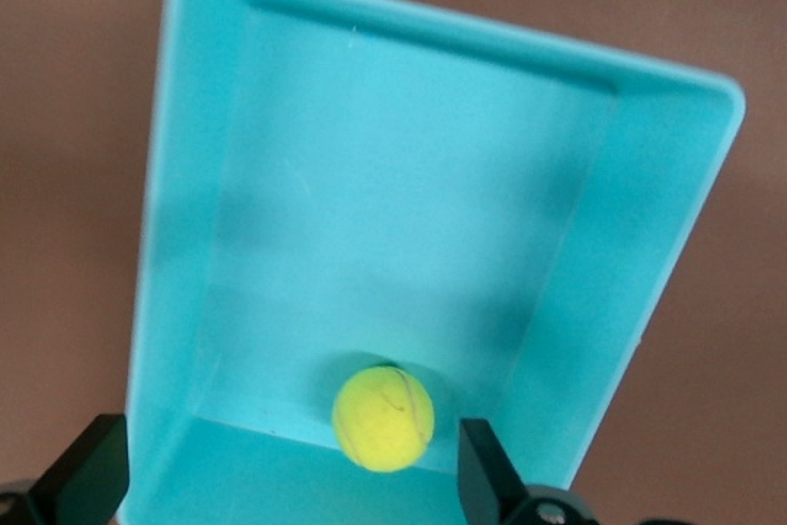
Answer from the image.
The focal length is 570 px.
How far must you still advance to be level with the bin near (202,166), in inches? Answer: Roughly 6.3 inches
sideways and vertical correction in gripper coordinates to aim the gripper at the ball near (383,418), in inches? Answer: 1.6 inches right, 2.9 inches down
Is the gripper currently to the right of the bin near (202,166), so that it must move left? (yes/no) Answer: Yes
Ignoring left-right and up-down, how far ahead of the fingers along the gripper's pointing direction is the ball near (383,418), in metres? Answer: Roughly 0.161 metres
